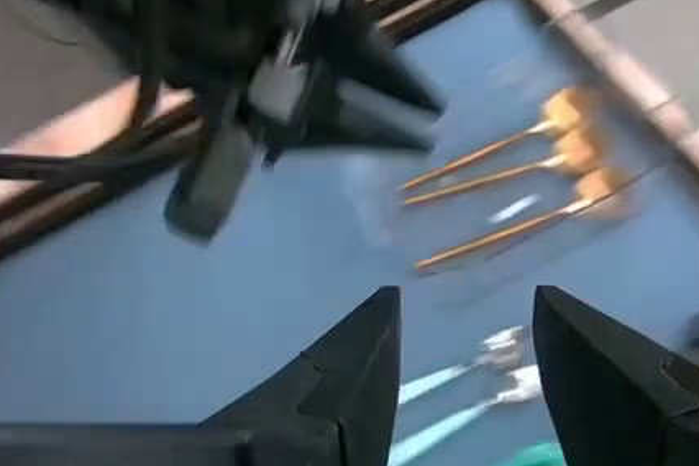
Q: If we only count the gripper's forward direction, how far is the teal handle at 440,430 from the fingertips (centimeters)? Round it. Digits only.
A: 25
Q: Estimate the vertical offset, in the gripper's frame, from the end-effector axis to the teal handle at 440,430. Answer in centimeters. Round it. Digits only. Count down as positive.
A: 25
